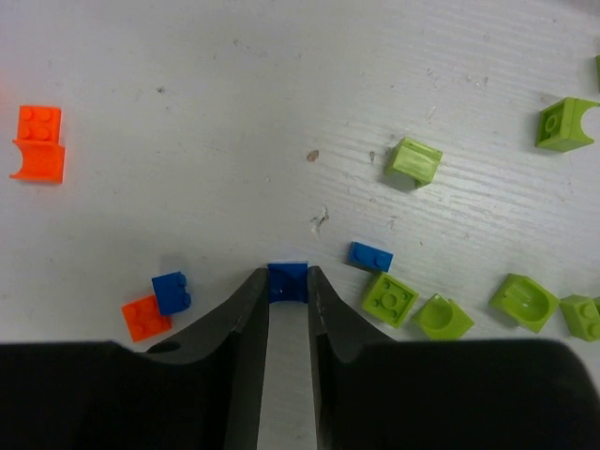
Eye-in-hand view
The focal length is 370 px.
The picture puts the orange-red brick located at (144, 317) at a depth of 15.1 centimetres.
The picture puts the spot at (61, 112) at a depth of 15.7 centimetres.
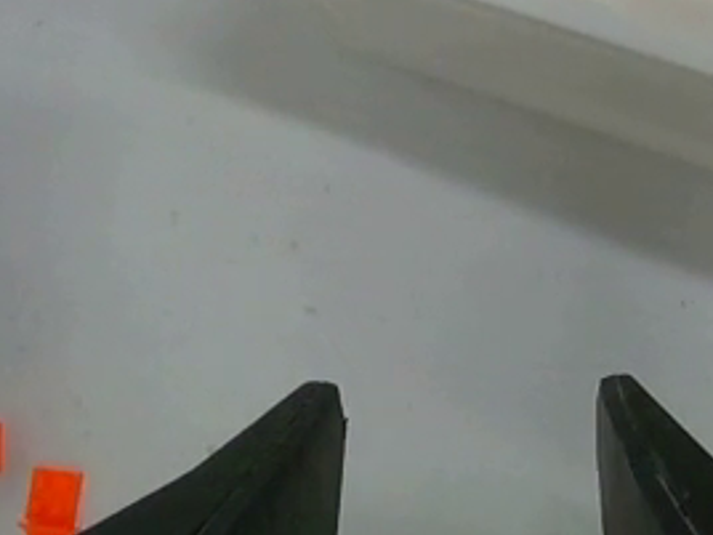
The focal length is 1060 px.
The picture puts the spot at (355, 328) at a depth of 30.0 centimetres.
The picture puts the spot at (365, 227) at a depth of 30.6 centimetres.
